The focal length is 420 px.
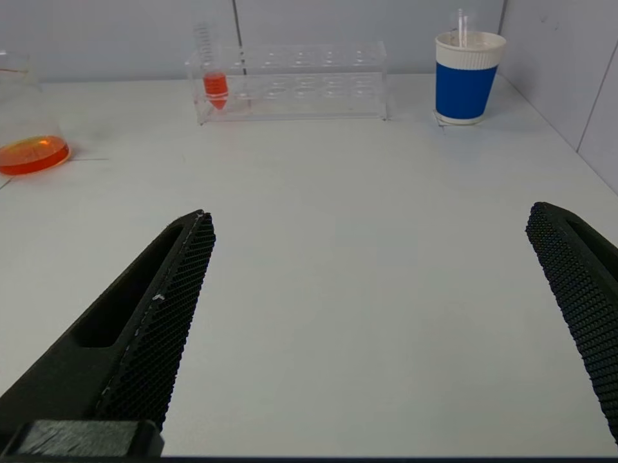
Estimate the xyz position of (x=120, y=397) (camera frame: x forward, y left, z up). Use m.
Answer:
(0.074, 0.032, -0.029)

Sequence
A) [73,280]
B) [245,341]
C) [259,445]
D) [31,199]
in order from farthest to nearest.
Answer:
[31,199]
[73,280]
[245,341]
[259,445]

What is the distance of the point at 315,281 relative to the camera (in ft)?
1.00

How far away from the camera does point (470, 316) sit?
26.8 cm

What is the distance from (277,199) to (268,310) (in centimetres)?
13.6

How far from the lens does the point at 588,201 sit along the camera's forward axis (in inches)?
14.28

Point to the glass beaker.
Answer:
(13, 116)

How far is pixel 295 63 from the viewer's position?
26.33 inches

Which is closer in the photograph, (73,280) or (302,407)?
(302,407)

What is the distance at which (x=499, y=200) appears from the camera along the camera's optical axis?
37.0 cm

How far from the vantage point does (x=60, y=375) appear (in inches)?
2.90

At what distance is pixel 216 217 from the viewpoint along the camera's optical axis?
1.233 feet

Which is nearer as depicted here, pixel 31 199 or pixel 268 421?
pixel 268 421

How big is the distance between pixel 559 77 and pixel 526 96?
85 mm

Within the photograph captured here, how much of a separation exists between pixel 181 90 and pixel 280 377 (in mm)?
522

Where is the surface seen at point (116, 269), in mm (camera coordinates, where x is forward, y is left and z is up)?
(330, 147, -29)

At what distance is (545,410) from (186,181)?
0.36 metres

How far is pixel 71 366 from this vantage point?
75 mm
